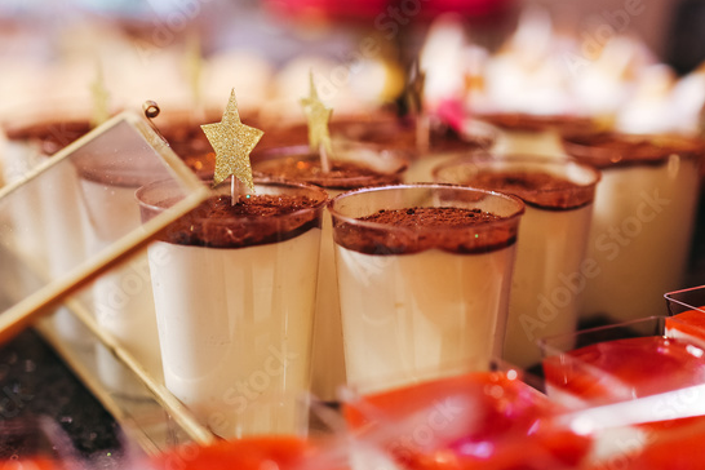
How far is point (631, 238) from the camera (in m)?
0.56
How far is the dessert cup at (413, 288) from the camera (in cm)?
45.8
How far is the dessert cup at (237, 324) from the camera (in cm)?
47.0
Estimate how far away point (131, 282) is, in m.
0.53
